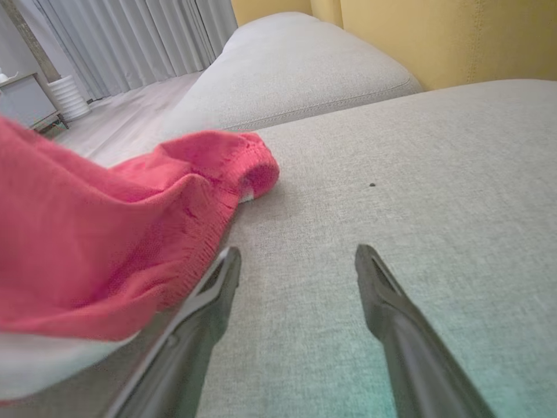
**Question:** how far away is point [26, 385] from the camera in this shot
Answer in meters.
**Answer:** 0.107

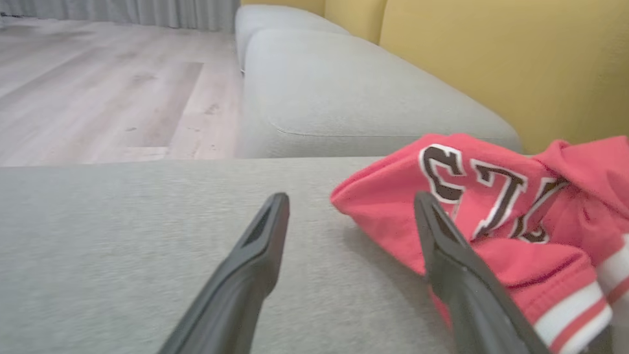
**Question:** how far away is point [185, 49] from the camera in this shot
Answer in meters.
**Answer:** 2.410

